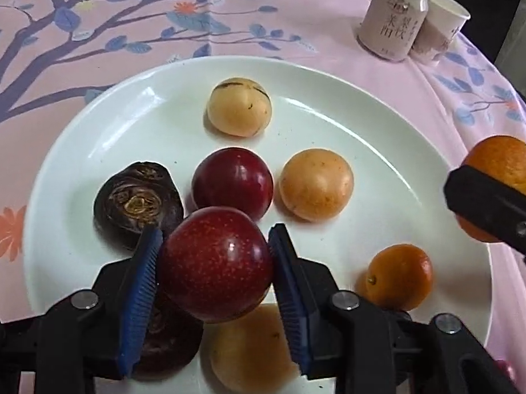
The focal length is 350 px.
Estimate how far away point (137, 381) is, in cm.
11.9
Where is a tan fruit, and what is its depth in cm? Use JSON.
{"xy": [239, 106], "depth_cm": 21.0}
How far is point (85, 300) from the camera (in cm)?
7.6
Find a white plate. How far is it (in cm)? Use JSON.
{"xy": [116, 138], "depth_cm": 19.5}
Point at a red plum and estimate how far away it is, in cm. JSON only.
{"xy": [216, 264], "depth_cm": 9.6}
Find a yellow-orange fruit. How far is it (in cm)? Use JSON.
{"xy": [316, 185], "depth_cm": 17.9}
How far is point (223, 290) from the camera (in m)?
0.10
